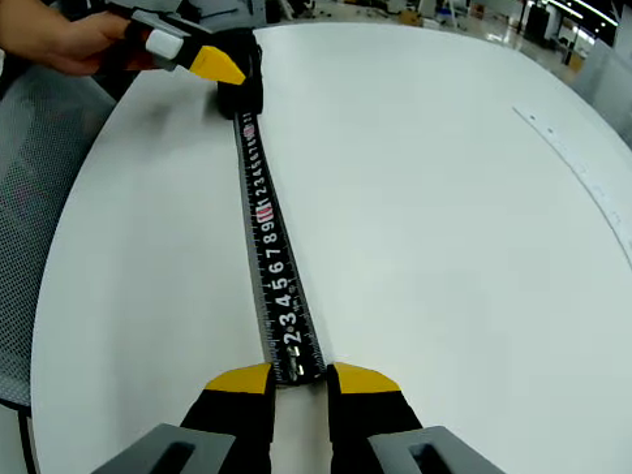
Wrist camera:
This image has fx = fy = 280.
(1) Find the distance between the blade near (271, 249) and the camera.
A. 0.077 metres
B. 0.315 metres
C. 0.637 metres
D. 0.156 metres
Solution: D. 0.156 metres
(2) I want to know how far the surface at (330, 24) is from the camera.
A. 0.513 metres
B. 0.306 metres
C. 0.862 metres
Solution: A. 0.513 metres
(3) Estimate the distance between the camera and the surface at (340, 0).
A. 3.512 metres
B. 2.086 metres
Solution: A. 3.512 metres
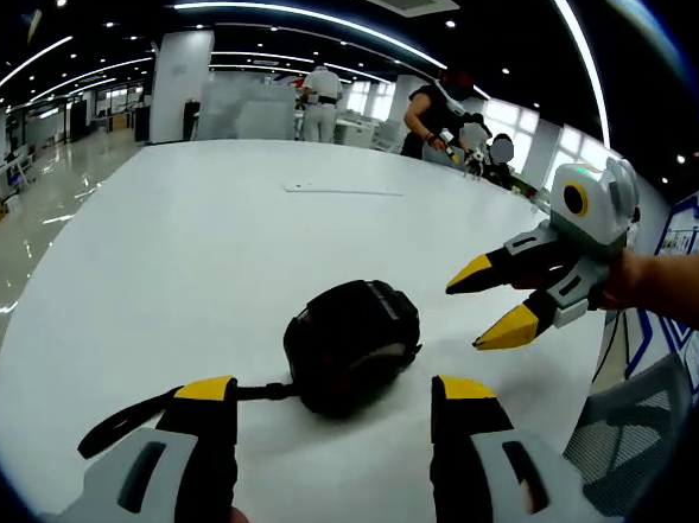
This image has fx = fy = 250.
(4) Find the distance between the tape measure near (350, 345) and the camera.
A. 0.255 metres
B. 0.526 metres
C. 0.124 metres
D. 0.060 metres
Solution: C. 0.124 metres
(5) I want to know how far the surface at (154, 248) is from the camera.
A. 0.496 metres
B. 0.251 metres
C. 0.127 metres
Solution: B. 0.251 metres
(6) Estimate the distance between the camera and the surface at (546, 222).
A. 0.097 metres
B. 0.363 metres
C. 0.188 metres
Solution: C. 0.188 metres
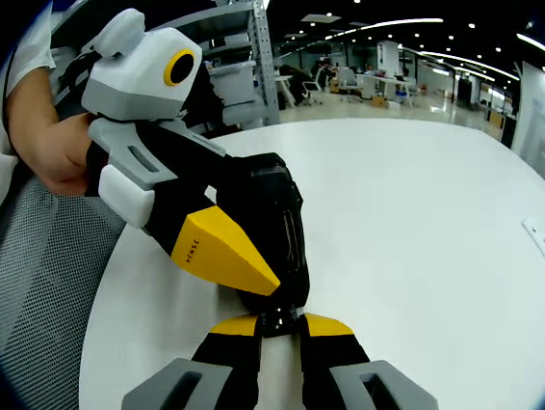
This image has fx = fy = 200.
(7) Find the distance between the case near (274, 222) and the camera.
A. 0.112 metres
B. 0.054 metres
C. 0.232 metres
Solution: A. 0.112 metres
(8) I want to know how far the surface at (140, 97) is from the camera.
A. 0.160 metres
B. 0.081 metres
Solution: B. 0.081 metres
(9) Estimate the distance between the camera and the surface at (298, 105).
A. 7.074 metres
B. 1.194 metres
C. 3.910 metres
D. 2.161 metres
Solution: C. 3.910 metres
